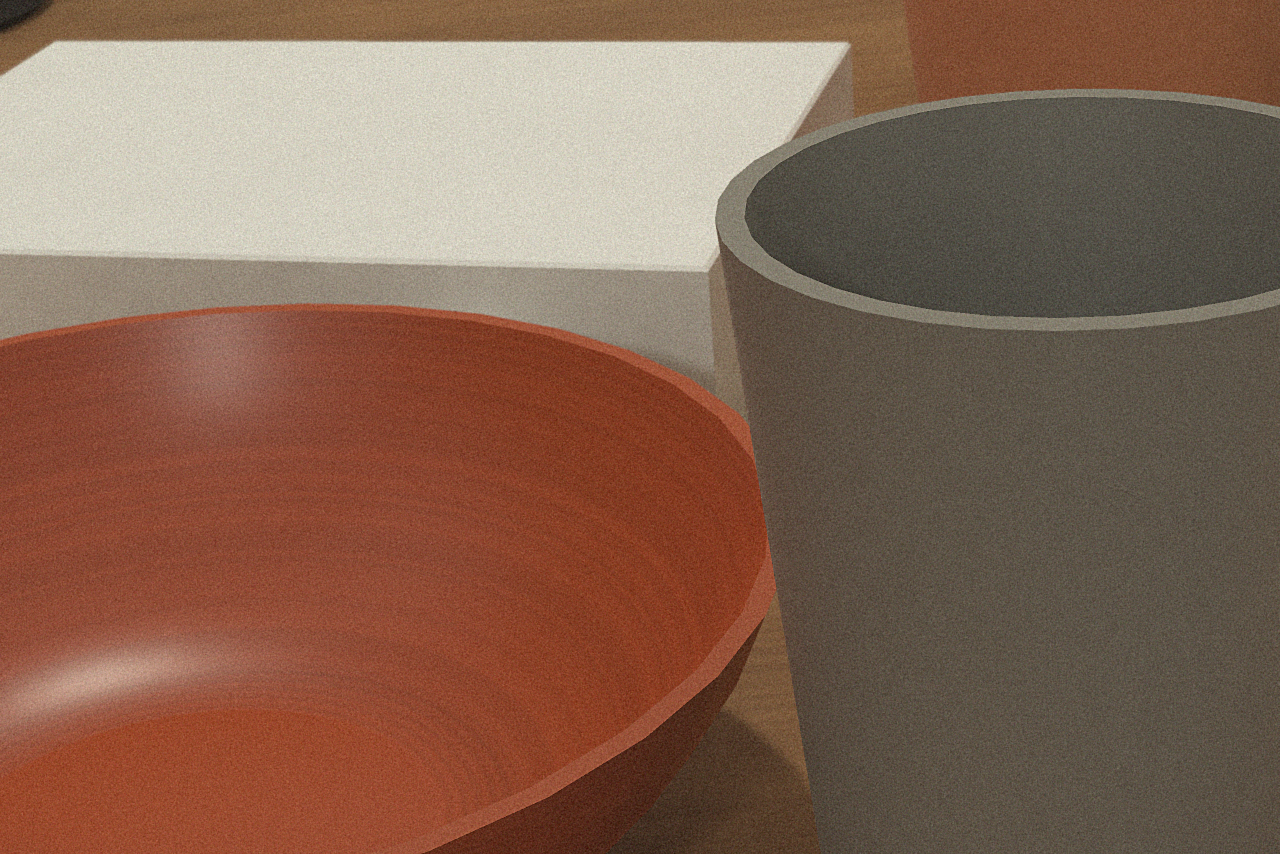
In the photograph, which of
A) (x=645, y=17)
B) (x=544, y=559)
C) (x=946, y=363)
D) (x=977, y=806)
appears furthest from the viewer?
(x=645, y=17)

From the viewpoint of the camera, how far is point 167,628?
1.329ft

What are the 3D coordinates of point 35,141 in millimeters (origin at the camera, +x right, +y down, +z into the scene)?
(-127, -60, 538)

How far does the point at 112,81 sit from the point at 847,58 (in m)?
0.164

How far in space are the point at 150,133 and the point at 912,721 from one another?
1.059 ft

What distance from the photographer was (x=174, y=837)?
0.361 metres

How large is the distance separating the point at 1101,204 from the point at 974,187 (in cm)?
1.4

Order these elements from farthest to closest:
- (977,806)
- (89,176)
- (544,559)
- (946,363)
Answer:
(89,176), (544,559), (977,806), (946,363)

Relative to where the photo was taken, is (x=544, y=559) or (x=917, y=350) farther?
(x=544, y=559)

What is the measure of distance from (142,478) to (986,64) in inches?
6.23

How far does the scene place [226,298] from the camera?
1.542ft

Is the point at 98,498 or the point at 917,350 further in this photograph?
the point at 98,498

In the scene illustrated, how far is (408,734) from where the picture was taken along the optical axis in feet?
1.250

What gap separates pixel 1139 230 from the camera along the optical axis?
0.290 meters

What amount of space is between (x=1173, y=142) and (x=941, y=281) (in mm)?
30

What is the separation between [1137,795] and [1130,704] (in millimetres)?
11

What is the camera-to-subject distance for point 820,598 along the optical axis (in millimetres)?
259

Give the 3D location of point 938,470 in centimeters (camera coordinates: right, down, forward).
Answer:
(2.8, 0.4, 23.9)

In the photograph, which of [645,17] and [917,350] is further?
[645,17]

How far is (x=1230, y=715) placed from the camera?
250 millimetres

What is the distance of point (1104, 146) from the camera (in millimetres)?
289

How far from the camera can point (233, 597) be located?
40.8 cm

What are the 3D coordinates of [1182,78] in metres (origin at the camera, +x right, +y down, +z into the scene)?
(0.091, -0.059, 0.433)
